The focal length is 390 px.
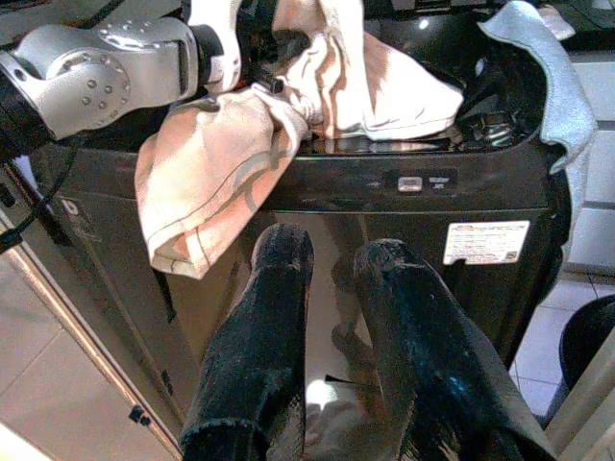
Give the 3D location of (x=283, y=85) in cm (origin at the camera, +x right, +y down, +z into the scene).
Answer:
(-2.0, -12.2, 34.1)

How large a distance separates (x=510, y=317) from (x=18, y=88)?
1.396ft

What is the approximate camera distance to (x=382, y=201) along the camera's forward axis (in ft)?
1.047

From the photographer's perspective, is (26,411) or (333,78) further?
(26,411)

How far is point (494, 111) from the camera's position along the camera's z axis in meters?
0.331

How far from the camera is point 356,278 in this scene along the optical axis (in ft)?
0.330

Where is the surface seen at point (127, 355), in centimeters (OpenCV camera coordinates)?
(-29.4, 21.3, 63.5)

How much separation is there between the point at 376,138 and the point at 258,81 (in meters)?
0.114

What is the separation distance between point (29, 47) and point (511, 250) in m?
0.369

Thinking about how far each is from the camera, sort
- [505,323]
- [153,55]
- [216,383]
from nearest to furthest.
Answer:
[216,383] → [153,55] → [505,323]

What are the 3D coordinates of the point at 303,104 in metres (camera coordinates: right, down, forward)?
(-0.004, -0.107, 0.343)

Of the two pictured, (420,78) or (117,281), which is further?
(117,281)

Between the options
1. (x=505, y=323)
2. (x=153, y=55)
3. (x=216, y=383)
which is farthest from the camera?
(x=505, y=323)

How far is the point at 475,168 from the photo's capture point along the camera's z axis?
29.2cm

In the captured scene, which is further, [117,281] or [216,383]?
[117,281]

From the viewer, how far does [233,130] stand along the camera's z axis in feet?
0.973

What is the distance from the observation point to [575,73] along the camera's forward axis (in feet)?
0.893

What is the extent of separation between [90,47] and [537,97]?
0.305m

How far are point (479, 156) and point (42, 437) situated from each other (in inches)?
25.08

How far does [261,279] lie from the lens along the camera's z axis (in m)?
0.074

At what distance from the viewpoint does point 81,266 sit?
0.523m

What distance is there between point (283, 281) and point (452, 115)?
1.045ft

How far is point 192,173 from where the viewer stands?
12.05 inches
